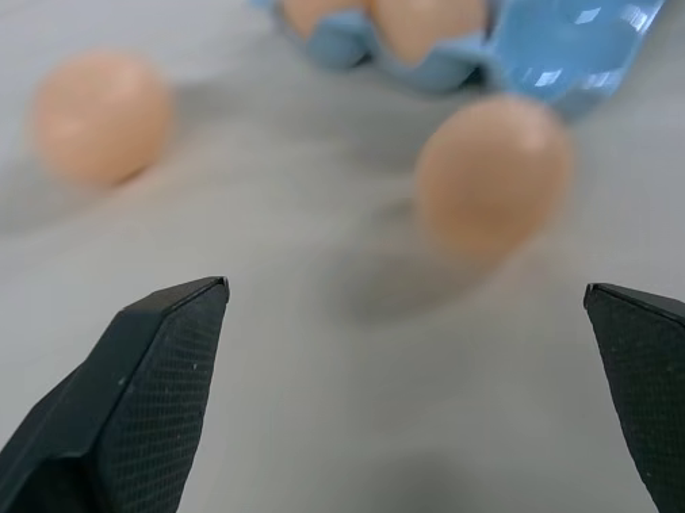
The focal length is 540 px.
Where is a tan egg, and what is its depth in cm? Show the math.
Position in the image: (102, 119)
Edge pixels: (102, 53), (102, 184)
Span in the image = 184 − 53 = 131 px
Real span ≈ 4.2 cm
Depth = focal length × real span / span in the image = 540 × 4.2 / 131 = 17.3 cm
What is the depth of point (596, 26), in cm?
19.8
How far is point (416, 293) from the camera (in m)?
0.144
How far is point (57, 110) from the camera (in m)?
0.166
